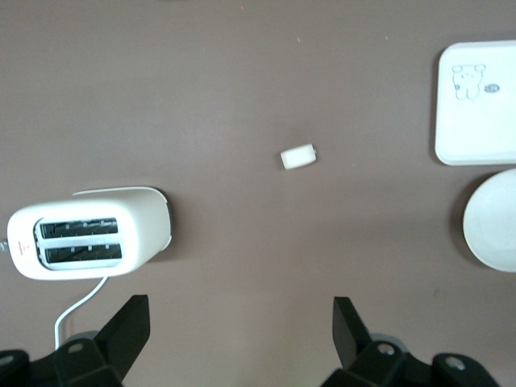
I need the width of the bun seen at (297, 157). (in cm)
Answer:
About 3.7 cm across.
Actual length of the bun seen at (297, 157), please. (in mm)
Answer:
Looks like 66 mm.
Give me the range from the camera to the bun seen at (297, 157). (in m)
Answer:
About 0.579 m.
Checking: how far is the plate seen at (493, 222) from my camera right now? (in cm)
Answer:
Looks like 61.3 cm.
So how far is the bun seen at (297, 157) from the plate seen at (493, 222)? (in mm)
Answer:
Close to 413 mm.
